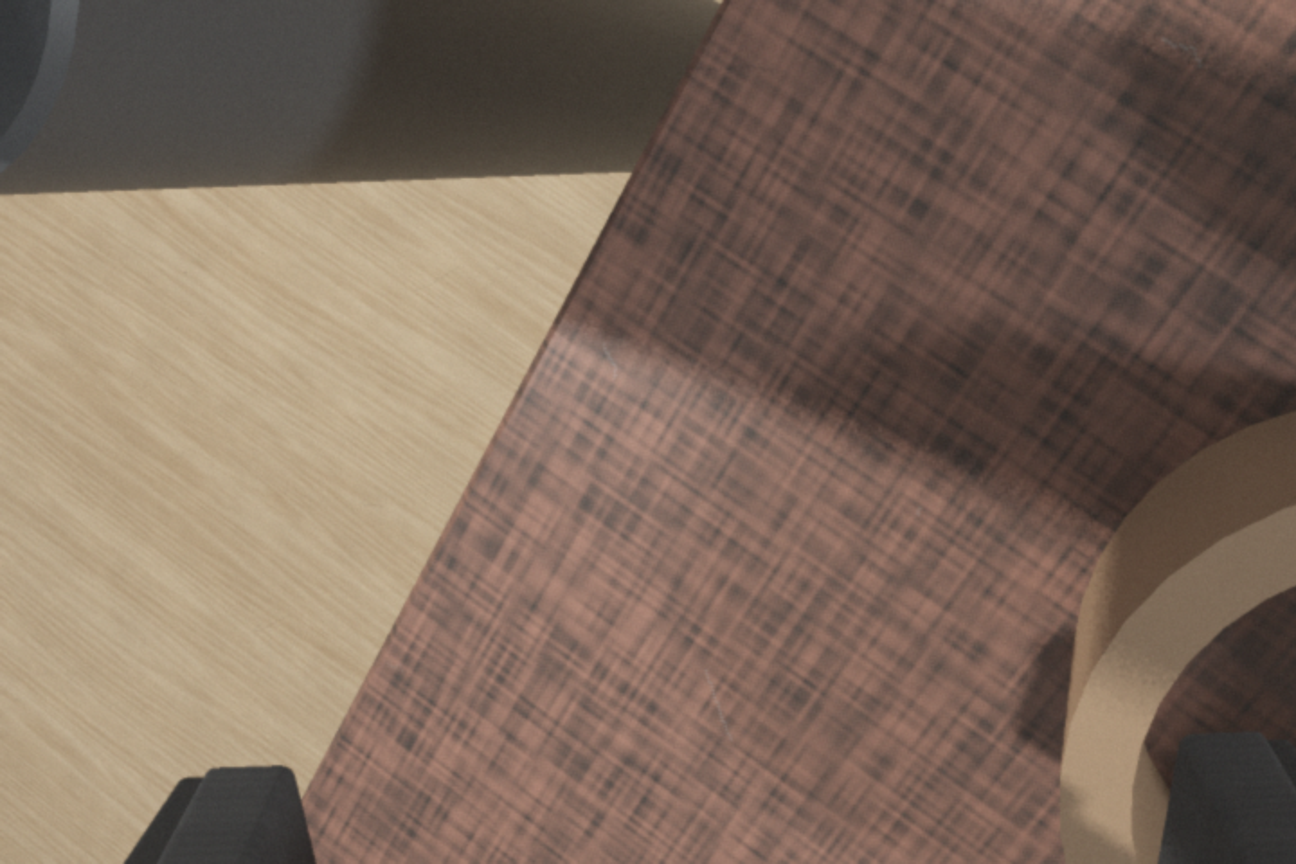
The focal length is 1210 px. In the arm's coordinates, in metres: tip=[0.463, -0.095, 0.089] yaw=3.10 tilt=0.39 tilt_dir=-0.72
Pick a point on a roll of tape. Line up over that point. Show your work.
Roll of tape: at (1248, 551)
Where the gripper would land: (901, 549)
Error right in the picture ≈ 0.051 m
Error up in the picture ≈ 0.019 m
Picture right, in the arm's axes = (cos(yaw), sin(yaw)) = (cos(3.10), sin(3.10)) = (-0.999, 0.042)
Picture up, in the arm's axes = (-sin(yaw), cos(yaw)) = (-0.042, -0.999)
Move = error right × picture right + error up × picture up = 0.051 × (-0.999, 0.042) + 0.019 × (-0.042, -0.999) = (-0.052, -0.017) m
Goal = tip + move = (0.463, -0.095) + (-0.052, -0.017) = (0.411, -0.112) m
Length of the move = √((-0.052)² + (-0.017)²) = 0.055 m
Already lined up (within 0.02 m)? 0.055 ≥ 0.02, so no
